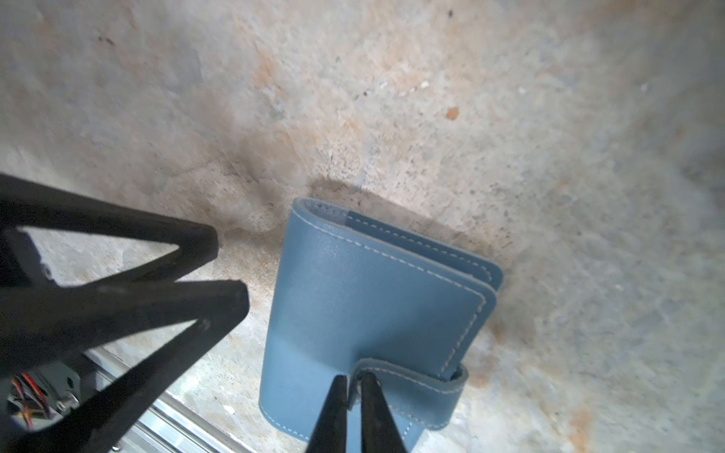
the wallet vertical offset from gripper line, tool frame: up: 30 mm
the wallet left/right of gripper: right
